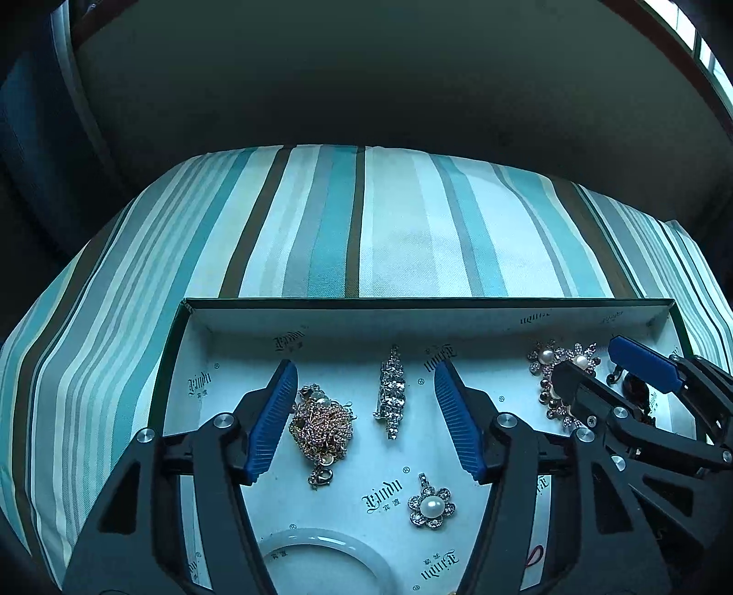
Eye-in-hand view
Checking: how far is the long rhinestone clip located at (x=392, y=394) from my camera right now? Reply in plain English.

The distance from the camera to the long rhinestone clip located at (x=392, y=394) is 12.3 cm.

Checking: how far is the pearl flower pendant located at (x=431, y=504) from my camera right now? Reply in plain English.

The distance from the camera to the pearl flower pendant located at (x=431, y=504) is 9.6 cm.

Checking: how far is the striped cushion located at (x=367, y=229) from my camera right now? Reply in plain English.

The distance from the camera to the striped cushion located at (x=367, y=229) is 19.7 cm.

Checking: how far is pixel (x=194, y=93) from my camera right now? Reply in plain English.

The distance from the camera to pixel (x=194, y=93) is 29.1 cm.

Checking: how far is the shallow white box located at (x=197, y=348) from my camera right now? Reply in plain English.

The distance from the camera to the shallow white box located at (x=197, y=348) is 12.4 cm.

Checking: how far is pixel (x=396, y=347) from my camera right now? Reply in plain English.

The distance from the camera to pixel (x=396, y=347) is 13.8 cm.

